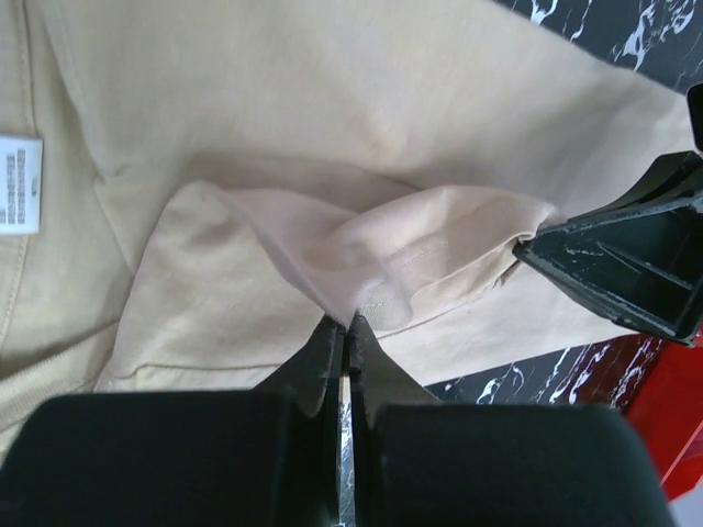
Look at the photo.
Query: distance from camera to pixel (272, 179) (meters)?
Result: roughly 0.177m
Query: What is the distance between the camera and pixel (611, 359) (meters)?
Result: roughly 0.487m
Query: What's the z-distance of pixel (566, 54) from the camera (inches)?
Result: roughly 9.2in
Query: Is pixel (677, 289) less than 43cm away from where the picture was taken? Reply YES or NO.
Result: YES
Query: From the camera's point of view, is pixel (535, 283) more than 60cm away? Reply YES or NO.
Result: NO
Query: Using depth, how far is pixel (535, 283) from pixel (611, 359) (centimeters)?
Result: roughly 25.0cm
